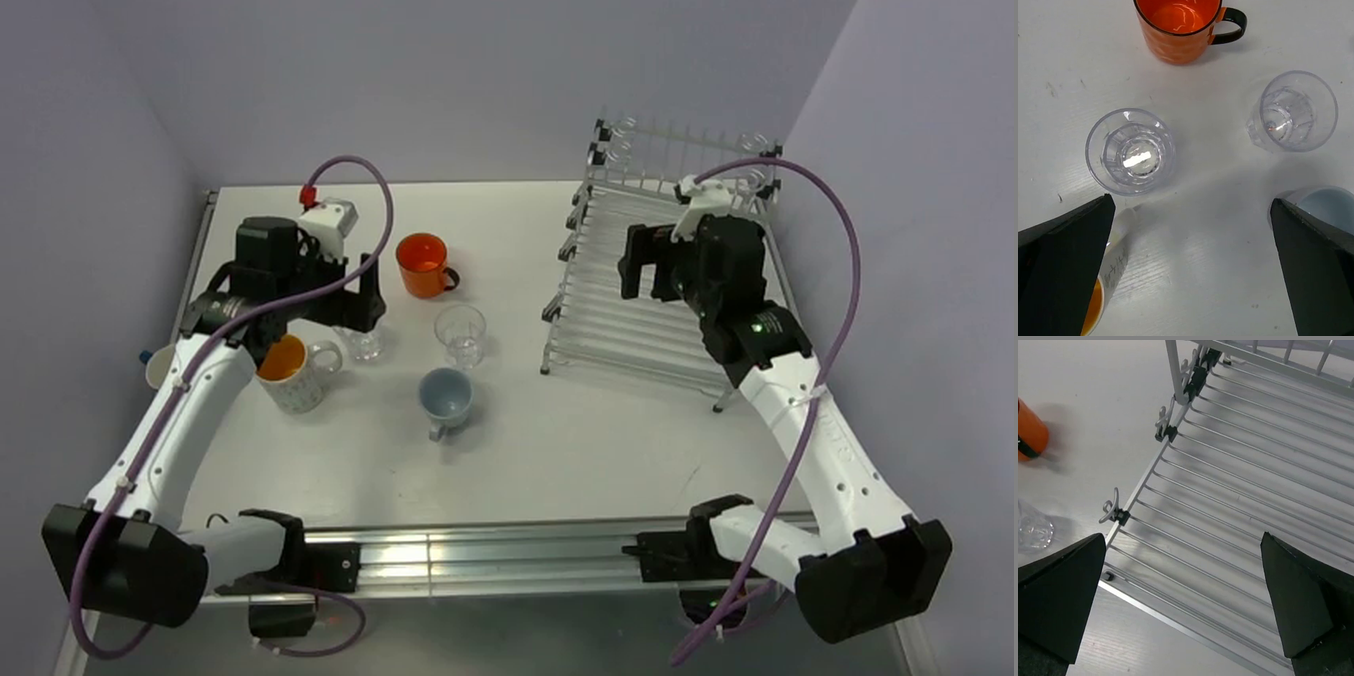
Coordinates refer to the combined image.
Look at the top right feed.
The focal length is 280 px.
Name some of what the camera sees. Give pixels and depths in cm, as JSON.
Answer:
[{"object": "blue mug", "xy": [1331, 211], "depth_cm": 30.5}]

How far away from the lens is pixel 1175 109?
1.191ft

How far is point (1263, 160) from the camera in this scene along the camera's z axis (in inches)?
14.42

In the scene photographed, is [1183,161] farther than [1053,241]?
Yes

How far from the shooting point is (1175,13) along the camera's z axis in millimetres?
353

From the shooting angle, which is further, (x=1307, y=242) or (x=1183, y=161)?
(x=1183, y=161)

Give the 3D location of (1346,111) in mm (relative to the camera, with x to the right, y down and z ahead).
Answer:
(221, -78, 374)

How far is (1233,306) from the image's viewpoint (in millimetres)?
358

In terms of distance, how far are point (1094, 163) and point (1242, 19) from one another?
0.710 feet

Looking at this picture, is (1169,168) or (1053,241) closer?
(1053,241)

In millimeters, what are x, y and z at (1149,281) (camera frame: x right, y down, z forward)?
(-46, 141, 354)

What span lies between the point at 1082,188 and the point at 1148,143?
99 mm

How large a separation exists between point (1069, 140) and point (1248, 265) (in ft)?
0.91

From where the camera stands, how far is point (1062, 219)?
0.11m

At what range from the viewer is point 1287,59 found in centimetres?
37.3

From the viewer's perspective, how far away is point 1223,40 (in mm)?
339

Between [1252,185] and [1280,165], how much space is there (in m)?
0.05

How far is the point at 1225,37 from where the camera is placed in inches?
13.22
